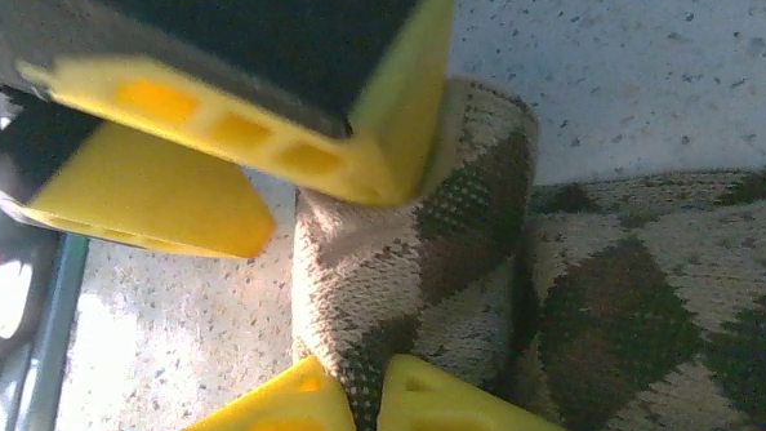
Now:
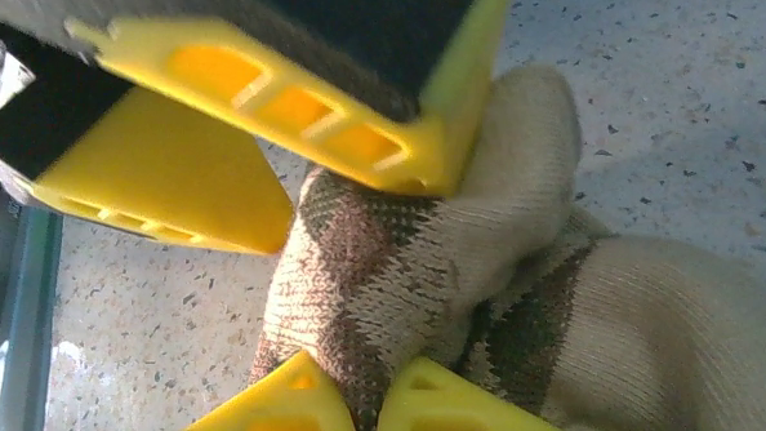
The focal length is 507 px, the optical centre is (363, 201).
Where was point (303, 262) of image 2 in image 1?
moved
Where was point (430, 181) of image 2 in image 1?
moved
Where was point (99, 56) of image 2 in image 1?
moved
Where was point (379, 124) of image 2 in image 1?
moved
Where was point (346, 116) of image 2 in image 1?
moved
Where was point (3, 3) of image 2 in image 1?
moved
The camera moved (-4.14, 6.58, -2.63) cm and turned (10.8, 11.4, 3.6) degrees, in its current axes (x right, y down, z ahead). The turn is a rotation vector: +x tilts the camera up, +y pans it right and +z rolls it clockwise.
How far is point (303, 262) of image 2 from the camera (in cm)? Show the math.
Match in image 1: it moved, so can't triangulate
Estimated depth ≈ 8.9 cm
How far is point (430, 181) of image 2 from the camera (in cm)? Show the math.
Match in image 1: it moved, so can't triangulate
Estimated depth ≈ 7.5 cm
